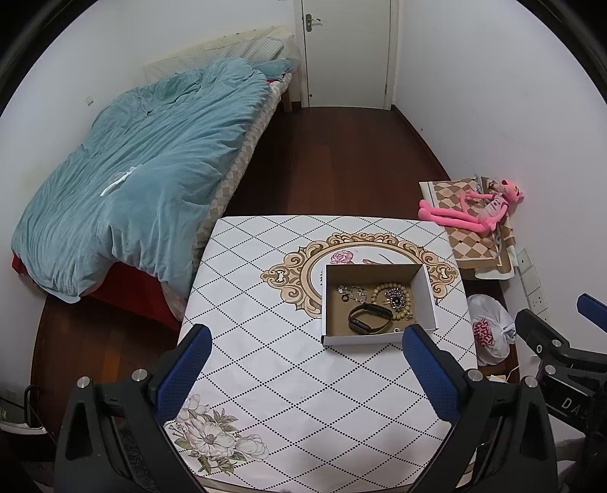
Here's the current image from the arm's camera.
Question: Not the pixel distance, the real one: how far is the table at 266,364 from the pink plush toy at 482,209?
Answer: around 1.025 meters

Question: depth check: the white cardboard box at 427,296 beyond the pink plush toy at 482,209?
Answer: no

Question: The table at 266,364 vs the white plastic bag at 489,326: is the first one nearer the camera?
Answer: yes

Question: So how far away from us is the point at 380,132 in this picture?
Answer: around 1.704 meters

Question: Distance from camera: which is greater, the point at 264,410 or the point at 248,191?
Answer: the point at 248,191

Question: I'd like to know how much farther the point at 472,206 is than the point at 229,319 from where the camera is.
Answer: around 0.429 meters

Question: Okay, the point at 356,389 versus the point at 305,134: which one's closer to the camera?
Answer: the point at 356,389

